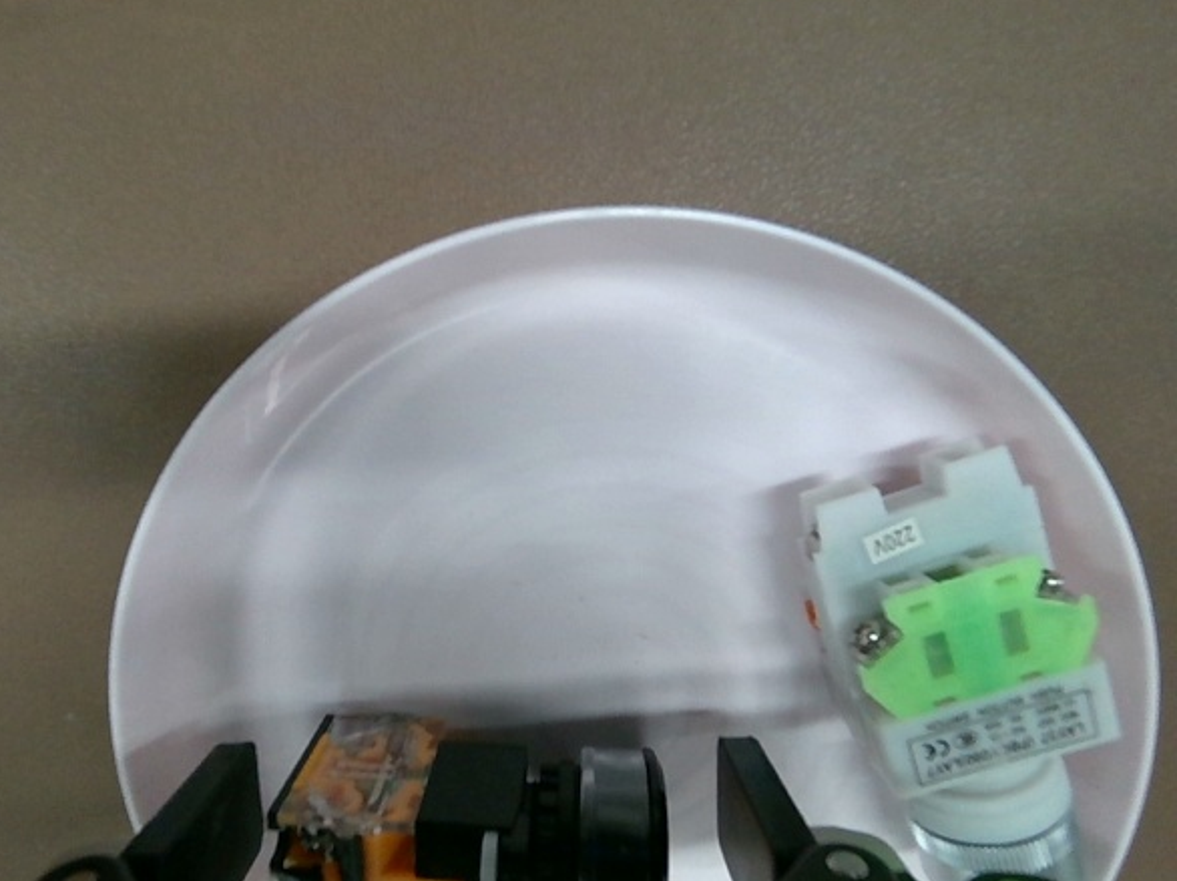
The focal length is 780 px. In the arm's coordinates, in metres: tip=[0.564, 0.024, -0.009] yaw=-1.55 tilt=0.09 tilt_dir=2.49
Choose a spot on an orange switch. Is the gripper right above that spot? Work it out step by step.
Orange switch: pixel (464, 821)
Going straight down, the gripper lands at: (487, 753)
Offset right in the image ≈ 0.000 m
Offset up in the image ≈ 0.009 m, after correcting for the viewing angle (in raw pixels, the point is below the landing spot)
Image right, in the arm's axes = (cos(yaw), sin(yaw)) = (cos(-1.55), sin(-1.55)) = (0.021, -1.000)
Image up, in the arm's axes = (-sin(yaw), cos(yaw)) = (1.000, 0.021)
Move = offset right × image right + offset up × image up = 0.000 × (0.021, -1.000) + 0.009 × (1.000, 0.021) = (0.009, 0.000) m
Target = tip + move = (0.564, 0.024) + (0.009, 0.000) = (0.573, 0.024) m
Length of the move = √(0.009² + 0.000²) = 0.009 m
Lined up (within 0.02 m)? 0.009 < 0.02, so yes
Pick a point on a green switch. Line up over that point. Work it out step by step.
Green switch: pixel (967, 679)
Going straight down, the gripper lands at: (487, 753)
Offset right in the image ≈ 0.080 m
Offset up in the image ≈ 0.033 m
Image right, in the arm's axes = (cos(yaw), sin(yaw)) = (cos(-1.55), sin(-1.55)) = (0.021, -1.000)
Image up, in the arm's axes = (-sin(yaw), cos(yaw)) = (1.000, 0.021)
Move = offset right × image right + offset up × image up = 0.080 × (0.021, -1.000) + 0.033 × (1.000, 0.021) = (0.035, -0.079) m
Target = tip + move = (0.564, 0.024) + (0.035, -0.079) = (0.599, -0.055) m
Length of the move = √(0.035² + (-0.079)²) = 0.086 m
Lined up already (within 0.02 m)? 0.086 ≥ 0.02, so no
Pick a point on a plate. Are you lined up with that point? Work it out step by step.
Plate: pixel (497, 508)
Going straight down, the gripper lands at: (487, 753)
Offset right in the image ≈ 0.004 m
Offset up in the image ≈ 0.055 m
Image right, in the arm's axes = (cos(yaw), sin(yaw)) = (cos(-1.55), sin(-1.55)) = (0.021, -1.000)
Image up, in the arm's axes = (-sin(yaw), cos(yaw)) = (1.000, 0.021)
Move = offset right × image right + offset up × image up = 0.004 × (0.021, -1.000) + 0.055 × (1.000, 0.021) = (0.055, -0.003) m
Target = tip + move = (0.564, 0.024) + (0.055, -0.003) = (0.619, 0.021) m
Length of the move = √(0.055² + (-0.003)²) = 0.055 m
Lined up (within 0.02 m)? 0.055 ≥ 0.02, so no
